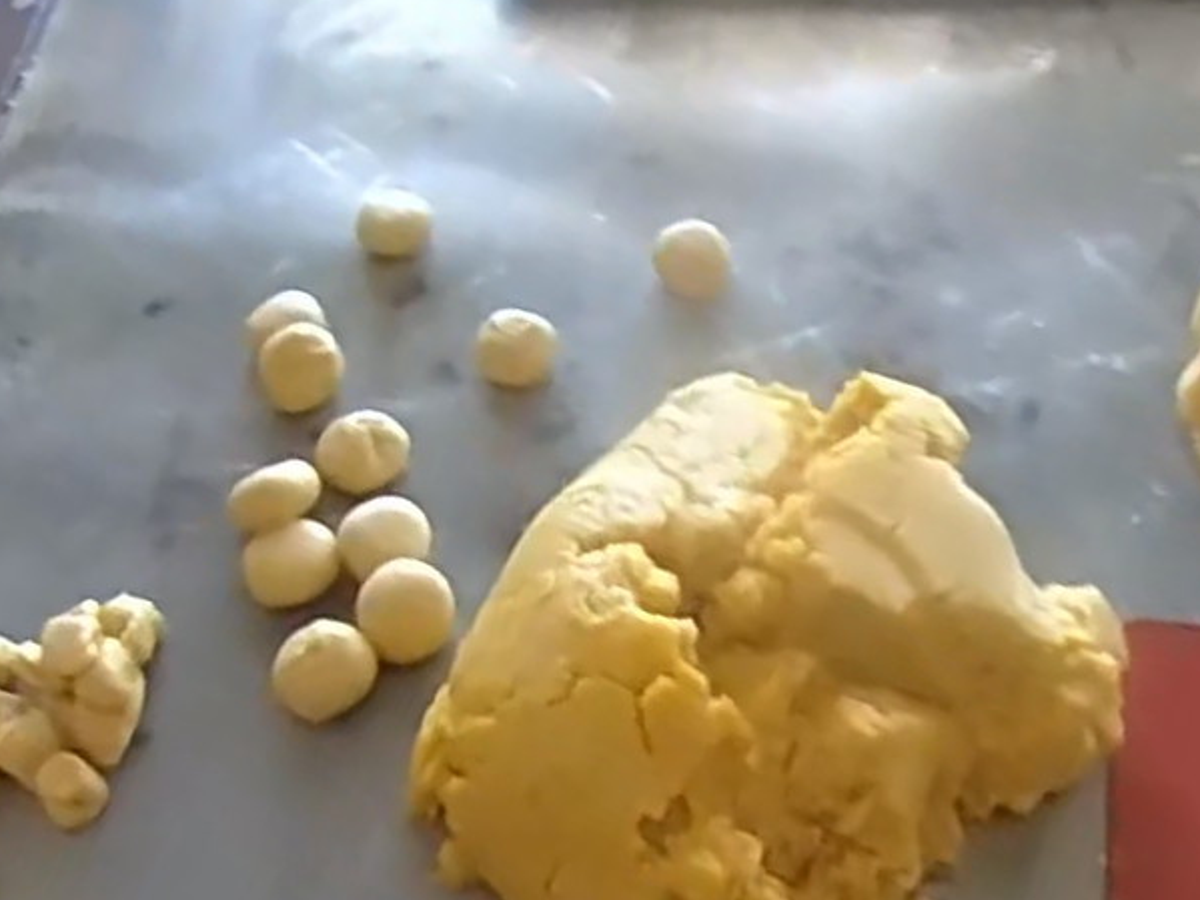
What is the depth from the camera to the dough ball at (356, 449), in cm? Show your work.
Opposite edges: (313, 453), (410, 453)
True size parallel to the image plane ≈ 4.4 cm
Size in pixels = 410 − 313 = 97 px
Focal length ≈ 1390 px
Depth = focal length × true size / size in pixels = 1390 × 4.4 / 97 = 63.1 cm
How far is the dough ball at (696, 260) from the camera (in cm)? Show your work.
Opposite edges: (692, 218), (692, 302)
True size parallel to the image plane ≈ 4.2 cm
Size in pixels = 302 − 218 = 84 px
Depth = focal length × true size / size in pixels = 1390 × 4.2 / 84 = 69.5 cm
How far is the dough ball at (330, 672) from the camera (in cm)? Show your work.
Opposite edges: (281, 706), (364, 635)
True size parallel to the image plane ≈ 4.4 cm
Size in pixels = √((364 − 281)² + (706 − 635)²) = 109 px
Depth = focal length × true size / size in pixels = 1390 × 4.4 / 109 = 56.1 cm
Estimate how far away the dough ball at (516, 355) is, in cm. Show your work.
Opposite edges: (473, 349), (558, 349)
True size parallel to the image plane ≈ 4.1 cm
Size in pixels = 558 − 473 = 85 px
Depth = focal length × true size / size in pixels = 1390 × 4.1 / 85 = 67.0 cm
